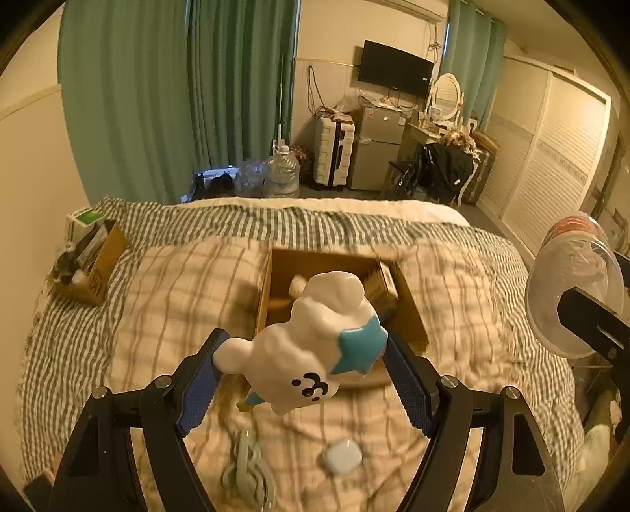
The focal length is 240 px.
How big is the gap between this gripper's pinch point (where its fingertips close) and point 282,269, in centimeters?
28.3

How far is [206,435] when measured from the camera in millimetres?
264

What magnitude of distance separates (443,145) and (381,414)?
5.050 ft

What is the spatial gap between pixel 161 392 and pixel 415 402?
0.089m

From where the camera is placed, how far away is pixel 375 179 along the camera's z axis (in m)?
2.030

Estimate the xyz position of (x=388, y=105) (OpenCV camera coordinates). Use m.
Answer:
(0.709, -1.396, 1.633)

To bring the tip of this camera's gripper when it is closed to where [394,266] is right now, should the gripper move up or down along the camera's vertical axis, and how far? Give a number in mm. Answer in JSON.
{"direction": "up", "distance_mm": 40}

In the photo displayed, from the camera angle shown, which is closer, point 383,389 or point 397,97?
point 383,389

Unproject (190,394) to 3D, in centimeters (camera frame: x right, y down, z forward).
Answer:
(-3.8, 4.1, 6.6)

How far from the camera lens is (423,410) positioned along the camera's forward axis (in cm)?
6.6

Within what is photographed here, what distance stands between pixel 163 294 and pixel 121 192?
90.0 centimetres

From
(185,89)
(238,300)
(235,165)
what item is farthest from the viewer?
(235,165)

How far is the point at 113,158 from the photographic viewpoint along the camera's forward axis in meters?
0.758

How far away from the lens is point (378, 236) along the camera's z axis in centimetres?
56.4

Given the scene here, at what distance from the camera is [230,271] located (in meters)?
0.429

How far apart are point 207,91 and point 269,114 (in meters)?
0.633

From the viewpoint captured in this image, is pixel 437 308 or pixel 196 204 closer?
pixel 437 308

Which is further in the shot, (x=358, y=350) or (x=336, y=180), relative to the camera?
(x=336, y=180)

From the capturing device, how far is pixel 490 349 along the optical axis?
379mm

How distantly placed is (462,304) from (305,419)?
1.290ft

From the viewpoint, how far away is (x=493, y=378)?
0.336 meters

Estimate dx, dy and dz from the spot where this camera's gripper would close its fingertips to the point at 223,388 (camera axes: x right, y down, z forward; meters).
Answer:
(-0.118, 0.136, 0.176)

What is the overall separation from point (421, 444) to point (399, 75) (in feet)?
8.286

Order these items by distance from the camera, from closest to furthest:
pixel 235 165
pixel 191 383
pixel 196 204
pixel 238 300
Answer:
pixel 191 383
pixel 238 300
pixel 196 204
pixel 235 165

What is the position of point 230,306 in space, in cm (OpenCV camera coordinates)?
(-12.2, 6.1, 38.4)

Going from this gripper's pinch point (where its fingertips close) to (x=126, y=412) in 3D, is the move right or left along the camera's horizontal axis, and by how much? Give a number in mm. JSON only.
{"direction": "left", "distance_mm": 59}

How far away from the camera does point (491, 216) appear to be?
2.095m
